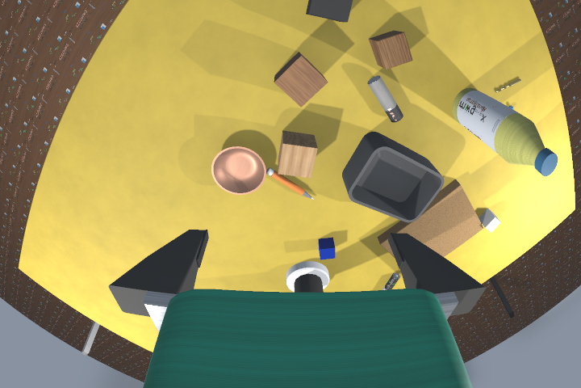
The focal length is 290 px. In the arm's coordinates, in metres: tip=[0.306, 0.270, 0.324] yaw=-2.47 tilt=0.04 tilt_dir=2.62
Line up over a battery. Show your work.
Battery: at (385, 99)
Where the gripper would land: (287, 94)
Error right in the picture ≈ 0.135 m
Error up in the picture ≈ -0.005 m
Picture right, in the arm's axes = (cos(yaw), sin(yaw)) = (cos(-2.47), sin(-2.47)) = (-0.783, -0.622)
Picture up, in the arm's axes = (-sin(yaw), cos(yaw)) = (0.622, -0.783)
Move = error right · picture right + error up · picture up = 0.135 · (-0.783, -0.622) + (-0.005) · (0.622, -0.783) = (-0.109, -0.080) m
Goal = tip + move = (0.306, 0.270) + (-0.109, -0.080) = (0.197, 0.190) m
Length of the move = √((-0.109)² + (-0.080)²) = 0.135 m
Lined up before the move (within 0.02 m)? 0.135 ≥ 0.02, so no
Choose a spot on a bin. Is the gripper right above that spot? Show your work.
Bin: at (390, 178)
Where the gripper would land: (287, 94)
Error right in the picture ≈ 0.178 m
Error up in the picture ≈ -0.143 m
Picture right, in the arm's axes = (cos(yaw), sin(yaw)) = (cos(-2.47), sin(-2.47)) = (-0.783, -0.622)
Picture up, in the arm's axes = (-sin(yaw), cos(yaw)) = (0.622, -0.783)
Move = error right · picture right + error up · picture up = 0.178 · (-0.783, -0.622) + (-0.143) · (0.622, -0.783) = (-0.228, 0.001) m
Goal = tip + move = (0.306, 0.270) + (-0.228, 0.001) = (0.078, 0.271) m
Length of the move = √((-0.228)² + 0.001²) = 0.228 m
Lined up (within 0.02 m)? 0.228 ≥ 0.02, so no
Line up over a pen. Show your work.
Pen: at (287, 183)
Where the gripper would land: (287, 94)
Error right in the picture ≈ 0.005 m
Error up in the picture ≈ -0.151 m
Picture right, in the arm's axes = (cos(yaw), sin(yaw)) = (cos(-2.47), sin(-2.47)) = (-0.783, -0.622)
Picture up, in the arm's axes = (-sin(yaw), cos(yaw)) = (0.622, -0.783)
Move = error right · picture right + error up · picture up = 0.005 · (-0.783, -0.622) + (-0.151) · (0.622, -0.783) = (-0.098, 0.115) m
Goal = tip + move = (0.306, 0.270) + (-0.098, 0.115) = (0.208, 0.385) m
Length of the move = √((-0.098)² + 0.115²) = 0.151 m
Lined up before the move (within 0.02 m)? 0.151 ≥ 0.02, so no
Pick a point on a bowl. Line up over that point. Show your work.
Bowl: at (238, 170)
Where the gripper would land: (287, 94)
Error right in the picture ≈ -0.072 m
Error up in the picture ≈ -0.133 m
Picture right, in the arm's axes = (cos(yaw), sin(yaw)) = (cos(-2.47), sin(-2.47)) = (-0.783, -0.622)
Picture up, in the arm's axes = (-sin(yaw), cos(yaw)) = (0.622, -0.783)
Move = error right · picture right + error up · picture up = -0.072 · (-0.783, -0.622) + (-0.133) · (0.622, -0.783) = (-0.026, 0.149) m
Goal = tip + move = (0.306, 0.270) + (-0.026, 0.149) = (0.280, 0.419) m
Length of the move = √((-0.026)² + 0.149²) = 0.151 m
Lined up before the move (within 0.02 m)? 0.151 ≥ 0.02, so no
